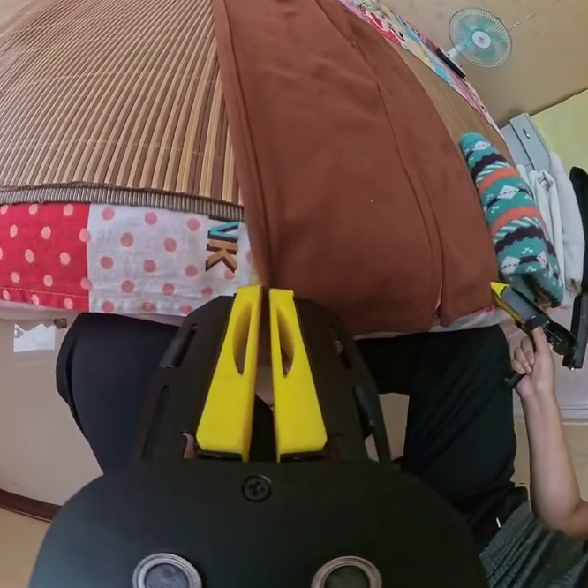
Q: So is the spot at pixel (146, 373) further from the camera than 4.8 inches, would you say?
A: Yes
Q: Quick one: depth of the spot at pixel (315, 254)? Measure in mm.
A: Approximately 215 millimeters.
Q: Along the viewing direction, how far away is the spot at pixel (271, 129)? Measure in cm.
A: I'd say 20.9 centimeters.
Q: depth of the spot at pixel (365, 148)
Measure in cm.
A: About 25.7 centimeters.
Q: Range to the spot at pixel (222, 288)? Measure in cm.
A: 19.8 centimeters, roughly.
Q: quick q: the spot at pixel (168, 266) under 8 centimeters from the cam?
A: No
